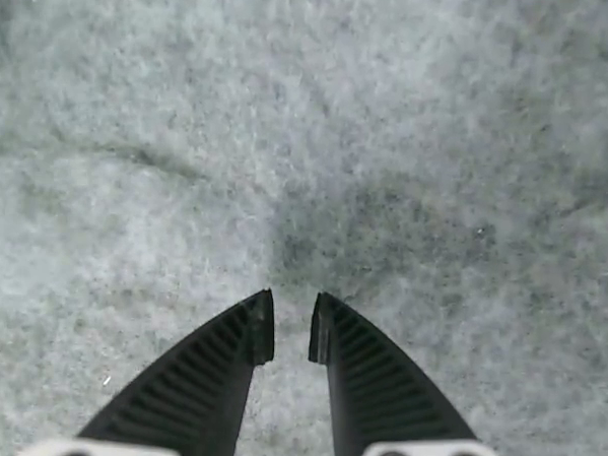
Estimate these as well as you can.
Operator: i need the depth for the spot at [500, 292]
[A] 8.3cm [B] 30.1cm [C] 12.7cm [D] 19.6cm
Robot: C
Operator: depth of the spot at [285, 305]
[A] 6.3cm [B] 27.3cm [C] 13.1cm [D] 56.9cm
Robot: C
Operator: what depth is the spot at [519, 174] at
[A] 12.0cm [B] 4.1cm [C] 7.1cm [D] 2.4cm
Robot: A
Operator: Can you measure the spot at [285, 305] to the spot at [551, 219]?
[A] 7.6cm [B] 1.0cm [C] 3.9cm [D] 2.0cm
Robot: A
